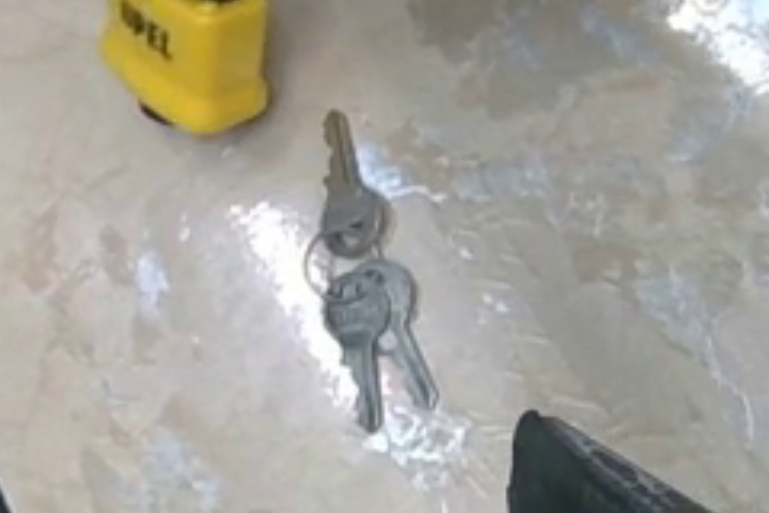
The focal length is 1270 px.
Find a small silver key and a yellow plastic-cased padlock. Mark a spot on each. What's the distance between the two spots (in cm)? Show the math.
Small silver key: pixel (354, 216), depth: about 32.7 cm
Yellow plastic-cased padlock: pixel (181, 49), depth: about 31.6 cm
Difference across the image: about 6.0 cm
Depth difference = 32.7 - 31.6 = 1.1 cm
Distance = sqrt(difference across the image^2 + depth difference^2) = sqrt(6.0^2 + 1.1^2) = 6.1 cm
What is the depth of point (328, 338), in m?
0.33
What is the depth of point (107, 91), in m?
0.37
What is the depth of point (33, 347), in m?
0.37
